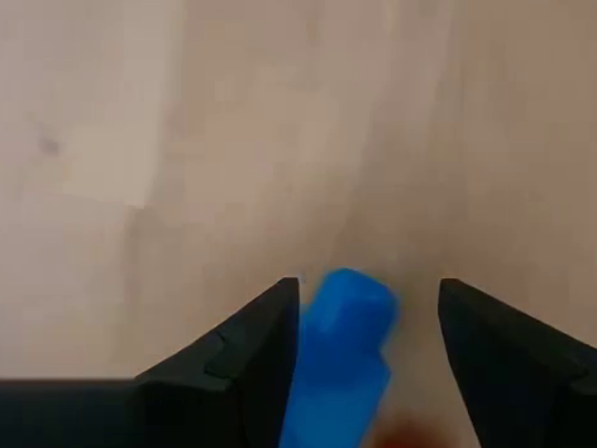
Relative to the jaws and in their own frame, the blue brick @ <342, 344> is 1 cm left, 2 cm down and 1 cm forward.
